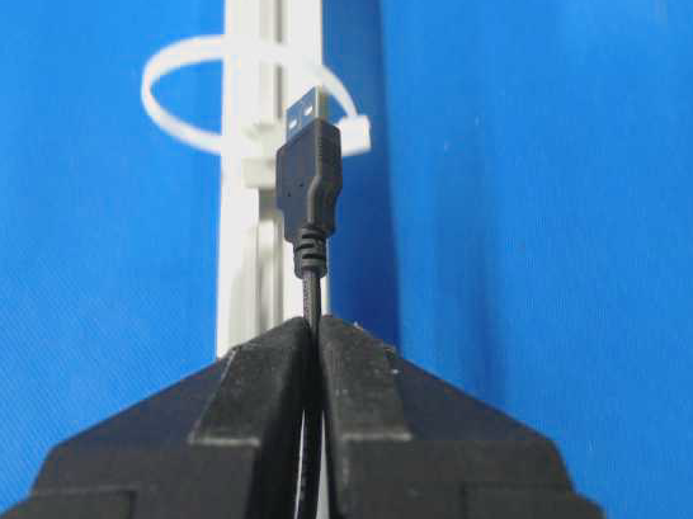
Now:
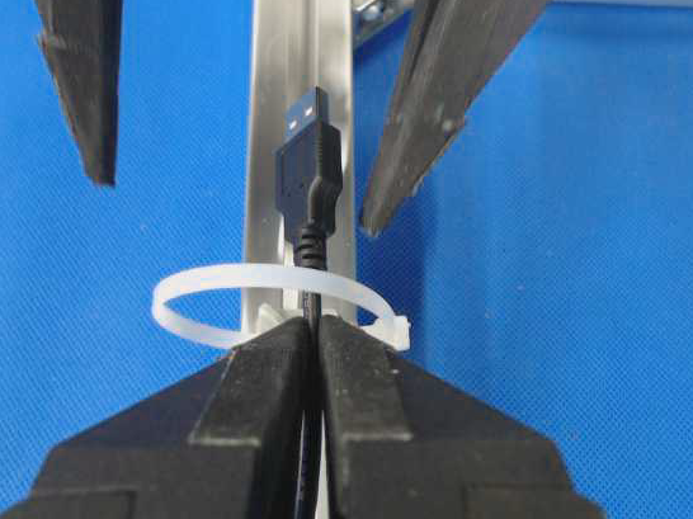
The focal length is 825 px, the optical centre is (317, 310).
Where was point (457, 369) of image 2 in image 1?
[419, 192]
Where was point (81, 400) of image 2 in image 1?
[85, 221]
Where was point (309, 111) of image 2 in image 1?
moved
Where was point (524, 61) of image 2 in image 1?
out of view
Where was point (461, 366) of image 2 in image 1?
[423, 189]
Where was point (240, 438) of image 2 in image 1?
on the gripper
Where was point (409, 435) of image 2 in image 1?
on the gripper
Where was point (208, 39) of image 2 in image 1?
out of view
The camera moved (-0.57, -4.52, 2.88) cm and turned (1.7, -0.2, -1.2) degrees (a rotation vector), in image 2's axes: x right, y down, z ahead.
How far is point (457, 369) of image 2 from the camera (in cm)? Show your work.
In image 1: (419, 192)
Lens distortion: small
Corrected for the turn = (419, 192) rotated by (-1.7, 0.2, 1.2) degrees = (424, 219)
Disparity in y = 219 - 369 = -150 px
Pixels from centre = 219 - 310 = -91 px
Depth = (focal length * move down - pixels from centre * move ahead) / disparity = (825 * (-4.52) - (-91) * 2.88) / (-150) = (-3729 - (-262.08)) / (-150) = -3466.92 / (-150) = 23.1 cm
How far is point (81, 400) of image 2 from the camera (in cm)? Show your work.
In image 1: (85, 221)
Lens distortion: small
Corrected for the turn = (85, 221) rotated by (-1.7, 0.2, 1.2) degrees = (90, 241)
Disparity in y = 241 - 400 = -159 px
Pixels from centre = 241 - 310 = -69 px
Depth = (focal length * move down - pixels from centre * move ahead) / disparity = (825 * (-4.52) - (-69) * 2.88) / (-159) = (-3729 - (-198.72)) / (-159) = -3530.28 / (-159) = 22.2 cm
